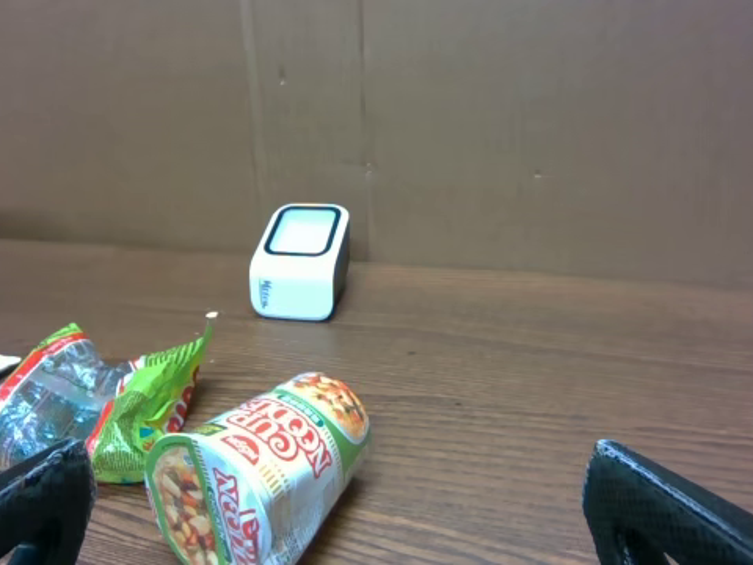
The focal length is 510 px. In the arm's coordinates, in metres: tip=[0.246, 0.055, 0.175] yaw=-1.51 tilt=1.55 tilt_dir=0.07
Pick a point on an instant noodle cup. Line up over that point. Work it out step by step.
Instant noodle cup: at (248, 477)
Going straight down, the gripper lands: below the image
Error right in the image ≈ -0.046 m
Error up in the image ≈ 0.098 m
Image right, in the arm's axes = (cos(yaw), sin(yaw)) = (cos(-1.51), sin(-1.51)) = (0.061, -0.998)
Image up, in the arm's axes = (-sin(yaw), cos(yaw)) = (0.998, 0.061)
Move = error right · image right + error up · image up = -0.046 · (0.061, -0.998) + 0.098 · (0.998, 0.061) = (0.095, 0.052) m
New position = tip + move = (0.246, 0.055) + (0.095, 0.052) = (0.341, 0.107) m
Distance to move = √(0.095² + 0.052²) = 0.108 m
Lined up before moving (within 0.02 m)? 0.108 ≥ 0.02, so no
